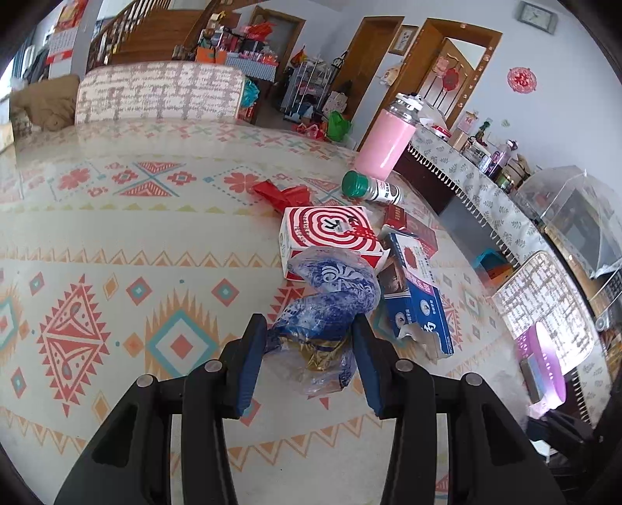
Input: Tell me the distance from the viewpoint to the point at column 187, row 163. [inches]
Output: 11.1 inches.
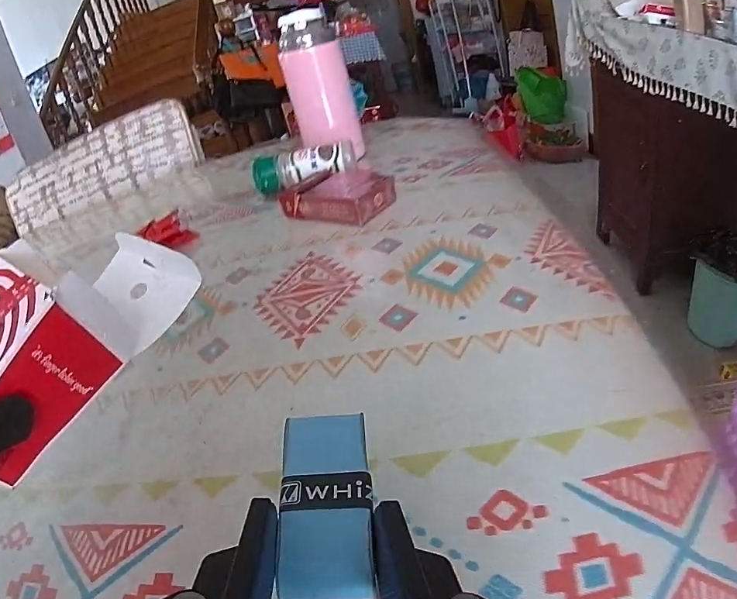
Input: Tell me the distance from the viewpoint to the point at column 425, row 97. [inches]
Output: 160.8 inches.
